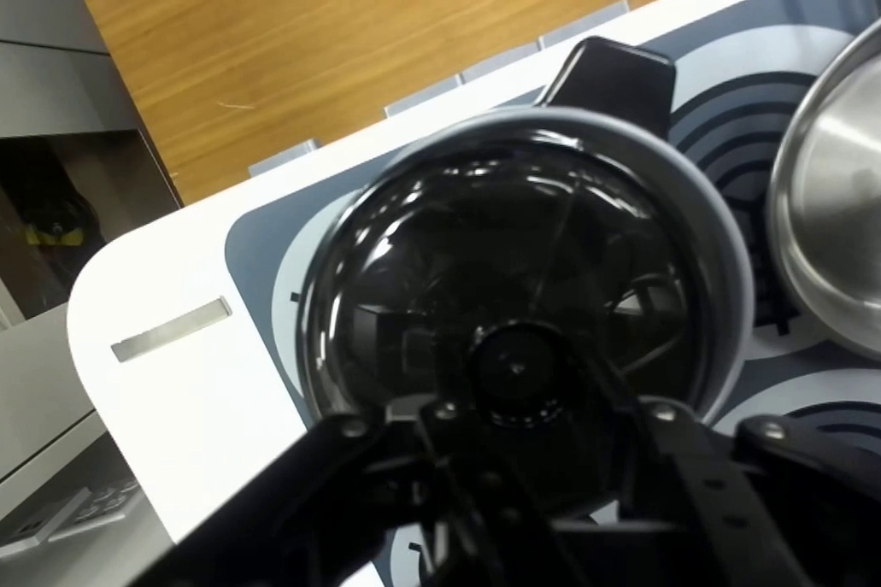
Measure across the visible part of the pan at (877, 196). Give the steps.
Real size ≈ 9.7 cm
Edge pixels: (860, 34), (860, 350)
Size in the image = 350 - 34 = 316 px
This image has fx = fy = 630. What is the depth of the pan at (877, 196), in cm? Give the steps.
Distance = focal length * real size / size in the image = 630 * 9.7 / 316 = 19.3 cm
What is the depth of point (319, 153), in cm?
23.4
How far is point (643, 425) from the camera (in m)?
0.12
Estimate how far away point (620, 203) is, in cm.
16.1
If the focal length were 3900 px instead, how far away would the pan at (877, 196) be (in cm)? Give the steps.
Distance = focal length * real size / size in the image = 3900 * 9.7 / 316 = 119.7 cm
